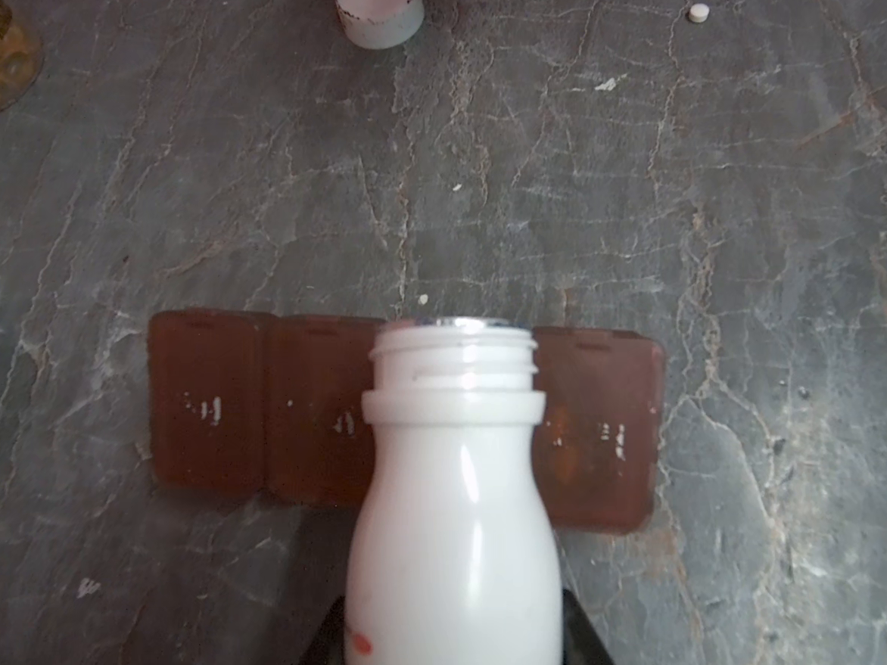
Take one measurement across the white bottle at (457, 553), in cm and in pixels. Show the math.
Physical size ≈ 3.0 cm
Opposite edges: (351, 551), (556, 556)
Apparent size = √((556 - 351)² + (556 - 551)²) = 205 px
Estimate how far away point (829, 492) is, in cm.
12.2
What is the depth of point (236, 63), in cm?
19.9
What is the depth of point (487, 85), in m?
0.181
